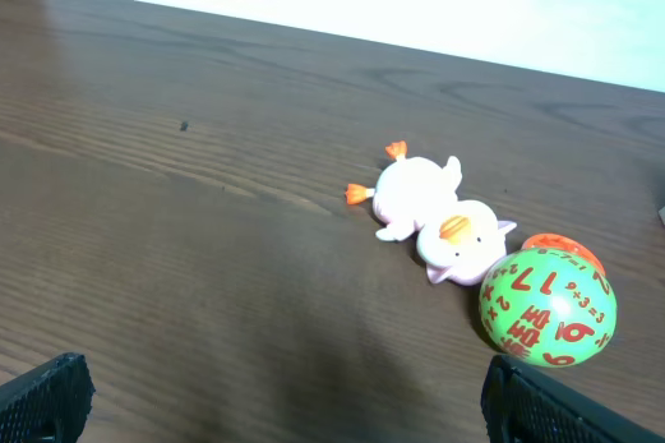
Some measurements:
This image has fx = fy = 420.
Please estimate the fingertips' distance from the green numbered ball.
about 6.9 inches
